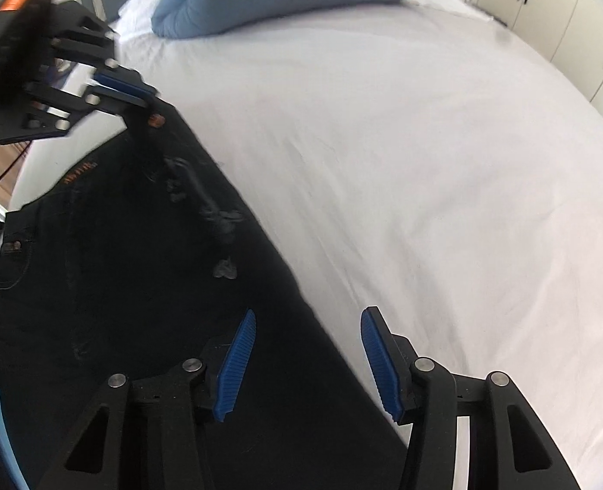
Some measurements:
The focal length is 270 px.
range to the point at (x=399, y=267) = 20.4 cm
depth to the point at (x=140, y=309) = 18.3 cm
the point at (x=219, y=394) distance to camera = 7.0 cm
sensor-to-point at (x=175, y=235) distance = 20.9 cm
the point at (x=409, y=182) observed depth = 24.5 cm
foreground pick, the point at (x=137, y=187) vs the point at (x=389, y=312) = the point at (x=389, y=312)
